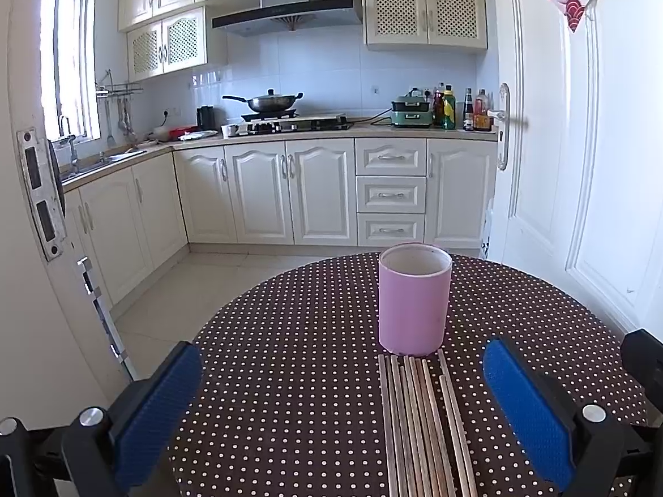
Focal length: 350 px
**Question:** Is the 4 cm opening of the gripper wide enough for the pink cup?
**Answer:** no

**Question:** Using the wrist camera's axes, express the position of the pink cup at [402, 324] relative to the pale wooden chopstick at [384, 385] as left/right, up/down and forward/back distances. I need it in centimeters. Positive means right and up and forward.
**Answer:** (+2.2, +5.9, +3.1)

